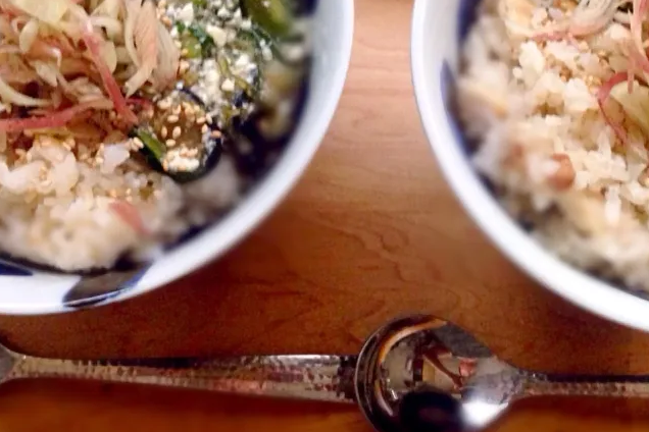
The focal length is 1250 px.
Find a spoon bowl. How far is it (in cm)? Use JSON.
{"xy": [431, 383], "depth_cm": 45.4}
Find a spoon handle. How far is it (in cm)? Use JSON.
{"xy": [213, 373], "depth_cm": 44.9}
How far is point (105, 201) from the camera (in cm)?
42.1
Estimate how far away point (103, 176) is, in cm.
42.6
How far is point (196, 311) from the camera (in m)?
0.46
